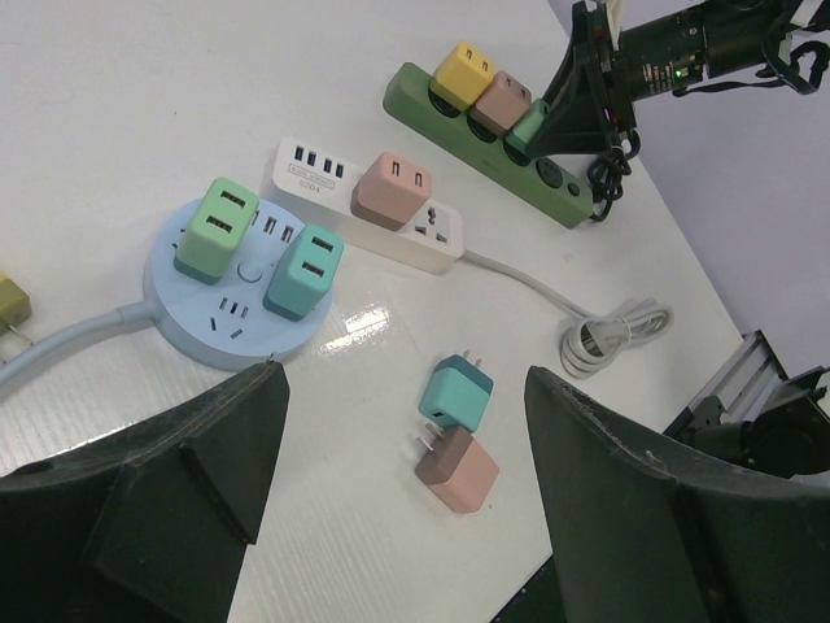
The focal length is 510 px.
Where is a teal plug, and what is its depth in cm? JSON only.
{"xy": [304, 275], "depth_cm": 26.9}
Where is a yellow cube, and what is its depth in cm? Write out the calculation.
Pixel: (464, 72)
Edge pixels: (442, 61), (482, 92)
Size in the image = sqrt((482 - 442)^2 + (92 - 61)^2) = 51 px
Real size ≈ 4.3 cm
Distance = focal length * real size / size in the image = 510 * 4.3 / 51 = 43.0 cm
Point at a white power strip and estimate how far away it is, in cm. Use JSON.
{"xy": [315, 182], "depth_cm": 35.1}
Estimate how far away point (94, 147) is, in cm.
30.6
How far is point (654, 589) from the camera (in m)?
0.07
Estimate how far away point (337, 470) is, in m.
0.32
